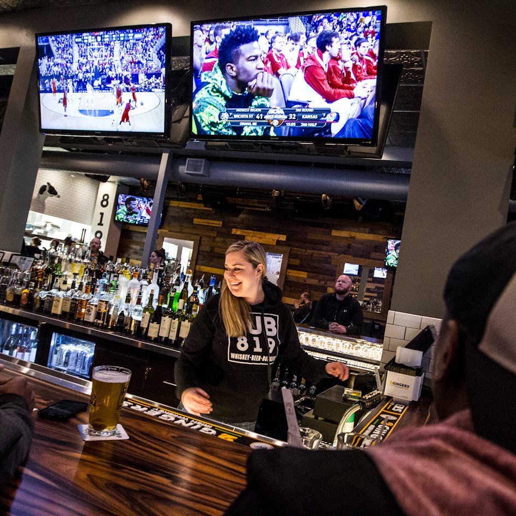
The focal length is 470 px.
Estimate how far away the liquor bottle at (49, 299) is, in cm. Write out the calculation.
Opposite edges: (53, 288), (45, 313)
Physical size ~ 23.2 cm
Size in pixels = sqrt((53 - 45)**2 + (313 - 288)**2) = 26 px
Distance = focal length * physical size / size in pixels = 470 * 23.2 / 26 = 419.4 cm
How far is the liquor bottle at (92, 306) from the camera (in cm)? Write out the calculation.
Opposite edges: (96, 293), (89, 323)
Physical size ~ 25.2 cm
Size in pixels = sqrt((96 - 89)**2 + (323 - 293)**2) = 31 px
Distance = focal length * physical size / size in pixels = 470 * 25.2 / 31 = 382.1 cm
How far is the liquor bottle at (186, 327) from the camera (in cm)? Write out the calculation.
Opposite edges: (189, 312), (178, 346)
Physical size ~ 27.0 cm
Size in pixels = sqrt((189 - 178)**2 + (346 - 312)**2) = 36 px
Distance = focal length * physical size / size in pixels = 470 * 27.0 / 36 = 352.5 cm
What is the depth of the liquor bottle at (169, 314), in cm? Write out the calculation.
Opposite edges: (174, 291), (162, 343)
Physical size ~ 40.0 cm
Size in pixels = sqrt((174 - 162)**2 + (343 - 291)**2) = 53 px
Distance = focal length * physical size / size in pixels = 470 * 40.0 / 53 = 354.7 cm
